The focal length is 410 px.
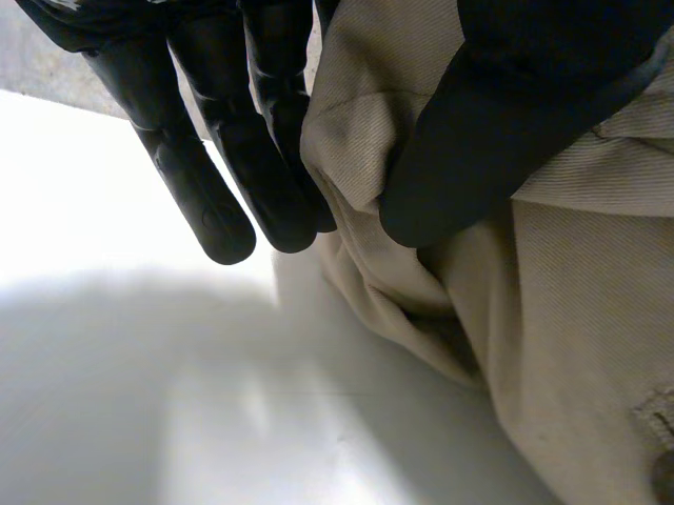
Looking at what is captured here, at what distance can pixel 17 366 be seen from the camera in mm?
233

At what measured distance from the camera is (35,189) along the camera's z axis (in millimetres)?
365

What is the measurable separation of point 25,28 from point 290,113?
1.764 ft

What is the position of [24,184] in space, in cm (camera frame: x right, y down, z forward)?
(-28.0, -6.4, 36.5)

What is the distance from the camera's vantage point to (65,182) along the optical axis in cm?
39.2

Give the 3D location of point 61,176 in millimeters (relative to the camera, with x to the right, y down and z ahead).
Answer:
(-268, -77, 397)

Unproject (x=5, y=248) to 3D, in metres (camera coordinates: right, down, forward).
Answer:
(-0.241, -0.005, 0.298)

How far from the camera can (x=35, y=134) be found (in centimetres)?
44.1

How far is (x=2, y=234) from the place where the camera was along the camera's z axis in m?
0.308

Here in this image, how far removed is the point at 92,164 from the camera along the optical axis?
0.433 m

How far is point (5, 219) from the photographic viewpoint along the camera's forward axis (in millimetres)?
322

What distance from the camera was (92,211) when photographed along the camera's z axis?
1.211ft

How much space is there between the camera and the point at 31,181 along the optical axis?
373mm
